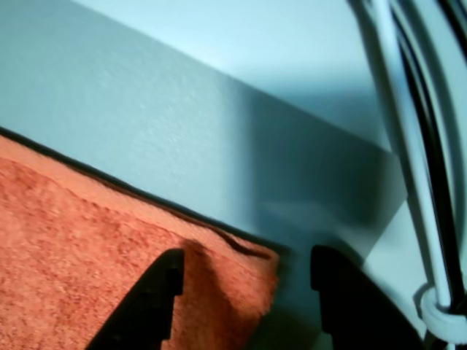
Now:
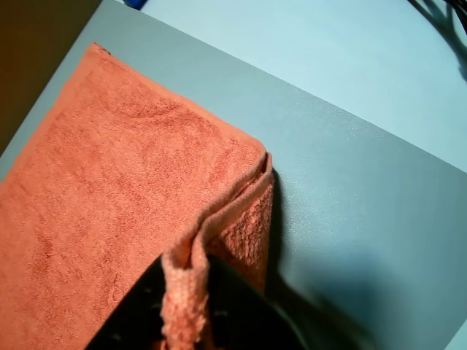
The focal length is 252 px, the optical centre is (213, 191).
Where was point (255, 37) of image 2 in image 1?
out of view
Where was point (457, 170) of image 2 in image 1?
[279, 105]
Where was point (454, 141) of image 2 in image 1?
[271, 40]
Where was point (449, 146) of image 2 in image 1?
[262, 52]
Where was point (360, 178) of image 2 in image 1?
[114, 149]
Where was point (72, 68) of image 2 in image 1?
out of view
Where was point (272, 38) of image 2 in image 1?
out of view
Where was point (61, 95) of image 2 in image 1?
out of view
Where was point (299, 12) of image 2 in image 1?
out of view
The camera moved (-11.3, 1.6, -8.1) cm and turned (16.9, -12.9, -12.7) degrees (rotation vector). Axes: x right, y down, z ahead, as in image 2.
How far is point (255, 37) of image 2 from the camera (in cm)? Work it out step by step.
Match in image 1: out of view, so can't triangulate
Depth by eye ≈ 21.1 cm
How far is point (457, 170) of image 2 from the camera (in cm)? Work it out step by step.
Match in image 1: (279, 105)
Lens distortion: small
Corrected for the turn = (279, 105) rotated by (-16.9, 12.9, 12.7) degrees = (350, 201)
Parallax in x = 350 - 457 = -107 px
Pixels from centre = 350 - 213 = 137 px
Depth = (focal length * move right - pixels from centre * move ahead) / parallax = (252 * (-11.3) - 137 * (-8.1)) / (-107) = (-2847.6 - (-1109.7)) / (-107) = -1737.9 / (-107) = 16.2 cm
